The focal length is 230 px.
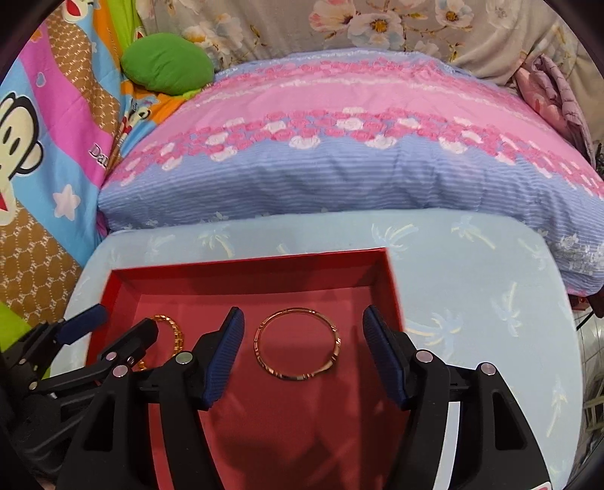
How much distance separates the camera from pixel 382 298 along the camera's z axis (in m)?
0.150

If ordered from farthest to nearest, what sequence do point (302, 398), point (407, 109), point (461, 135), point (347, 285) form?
point (407, 109), point (461, 135), point (347, 285), point (302, 398)

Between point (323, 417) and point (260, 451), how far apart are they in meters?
0.052

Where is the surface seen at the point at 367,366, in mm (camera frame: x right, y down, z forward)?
(45, 78, 145)

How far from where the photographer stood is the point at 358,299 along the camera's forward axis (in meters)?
0.174

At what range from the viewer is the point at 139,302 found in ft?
0.656

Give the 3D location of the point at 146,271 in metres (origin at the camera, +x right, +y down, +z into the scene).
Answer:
(-0.136, 0.015, 0.170)

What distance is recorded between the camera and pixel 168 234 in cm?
25.6

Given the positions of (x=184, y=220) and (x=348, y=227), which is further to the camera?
(x=184, y=220)

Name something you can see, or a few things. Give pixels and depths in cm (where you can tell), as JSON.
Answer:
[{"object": "pale blue tabletop", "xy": [472, 271], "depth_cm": 17.0}, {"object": "thin gold bangle", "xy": [298, 345]}]

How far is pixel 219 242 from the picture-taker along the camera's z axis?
234 mm

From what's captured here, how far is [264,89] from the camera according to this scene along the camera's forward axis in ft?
1.452

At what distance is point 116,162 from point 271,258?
46.4cm

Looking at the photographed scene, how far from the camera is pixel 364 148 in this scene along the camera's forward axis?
0.788ft

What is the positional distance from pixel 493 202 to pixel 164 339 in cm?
38.6

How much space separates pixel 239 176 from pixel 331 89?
1.000 feet

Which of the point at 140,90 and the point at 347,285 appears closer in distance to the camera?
the point at 347,285

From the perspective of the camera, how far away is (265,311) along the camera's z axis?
7.06 inches
